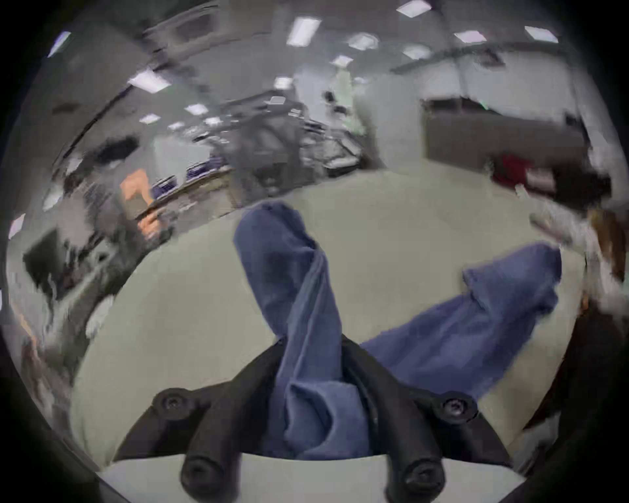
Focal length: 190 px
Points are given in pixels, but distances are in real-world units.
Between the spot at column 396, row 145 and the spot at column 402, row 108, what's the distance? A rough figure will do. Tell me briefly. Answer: It's about 0.7 m.
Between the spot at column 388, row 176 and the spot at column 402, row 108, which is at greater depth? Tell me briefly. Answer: The spot at column 402, row 108 is further.
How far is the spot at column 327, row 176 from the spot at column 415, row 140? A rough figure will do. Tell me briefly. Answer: Approximately 1.8 m.
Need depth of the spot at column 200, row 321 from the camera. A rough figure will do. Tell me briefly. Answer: About 0.3 m from the camera.
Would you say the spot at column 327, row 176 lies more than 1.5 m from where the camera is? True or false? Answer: True.
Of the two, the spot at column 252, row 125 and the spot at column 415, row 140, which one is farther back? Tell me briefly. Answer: The more distant is the spot at column 415, row 140.
